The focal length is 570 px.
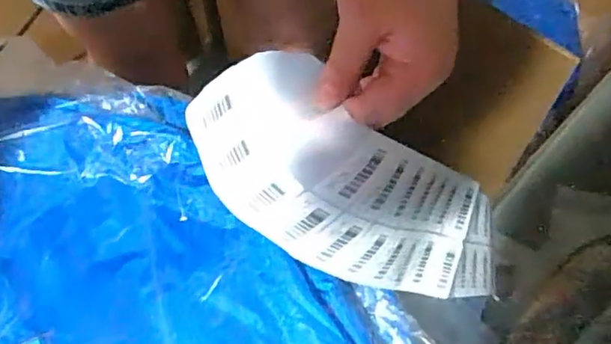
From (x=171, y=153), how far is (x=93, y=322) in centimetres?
13.9

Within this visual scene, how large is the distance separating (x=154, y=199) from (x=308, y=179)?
0.569ft

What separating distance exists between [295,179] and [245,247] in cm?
11.7

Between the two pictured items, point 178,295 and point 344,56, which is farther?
point 178,295

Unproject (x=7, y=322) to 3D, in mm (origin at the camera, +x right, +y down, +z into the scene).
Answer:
(-204, 103, 393)

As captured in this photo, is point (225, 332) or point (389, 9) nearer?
point (389, 9)

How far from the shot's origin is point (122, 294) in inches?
16.37

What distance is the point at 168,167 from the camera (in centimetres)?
45.5

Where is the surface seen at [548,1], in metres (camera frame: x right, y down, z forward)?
(0.511, -0.358, 1.206)

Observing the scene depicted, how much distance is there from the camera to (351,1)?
0.288 m

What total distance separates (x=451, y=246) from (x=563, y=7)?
892mm

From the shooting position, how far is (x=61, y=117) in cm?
45.8

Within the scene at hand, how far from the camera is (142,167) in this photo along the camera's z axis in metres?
0.454

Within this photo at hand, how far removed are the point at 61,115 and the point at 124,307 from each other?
0.540 ft

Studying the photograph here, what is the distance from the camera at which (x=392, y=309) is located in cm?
43.6

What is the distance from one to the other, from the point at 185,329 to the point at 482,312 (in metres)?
0.309

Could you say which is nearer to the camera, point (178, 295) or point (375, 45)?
point (375, 45)

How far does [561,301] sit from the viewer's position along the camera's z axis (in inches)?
20.99

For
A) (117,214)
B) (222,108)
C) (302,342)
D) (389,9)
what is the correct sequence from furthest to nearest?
(117,214), (302,342), (222,108), (389,9)

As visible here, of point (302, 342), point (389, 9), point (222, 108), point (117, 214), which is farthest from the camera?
point (117, 214)

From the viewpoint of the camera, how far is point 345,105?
29.9cm

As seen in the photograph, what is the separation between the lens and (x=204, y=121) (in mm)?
355

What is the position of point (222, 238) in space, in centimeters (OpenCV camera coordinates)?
(-6.3, 5.0, 43.2)
